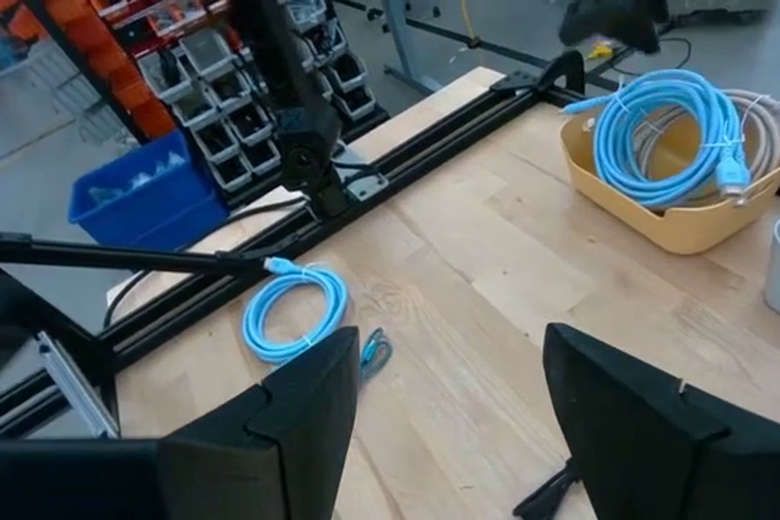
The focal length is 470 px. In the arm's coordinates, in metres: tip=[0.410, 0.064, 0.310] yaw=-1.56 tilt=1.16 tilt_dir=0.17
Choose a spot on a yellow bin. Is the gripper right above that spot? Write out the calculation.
Yellow bin: at (686, 230)
Going straight down, the gripper lands: below the picture
Gap right in the picture: about 0.169 m
Gap up in the picture: about 0.263 m
Picture right, in the arm's axes = (cos(yaw), sin(yaw)) = (cos(-1.56), sin(-1.56)) = (0.011, -1.000)
Picture up, in the arm's axes = (-sin(yaw), cos(yaw)) = (1.000, 0.011)
Move = gap right * picture right + gap up * picture up = 0.169 * (0.011, -1.000) + 0.263 * (1.000, 0.011) = (0.265, -0.166) m
New position = tip + move = (0.410, 0.064) + (0.265, -0.166) = (0.675, -0.102) m
Distance to move = sqrt(0.265^2 + (-0.166)^2) = 0.313 m
Lined up (within 0.02 m)? 0.313 >= 0.02, so no
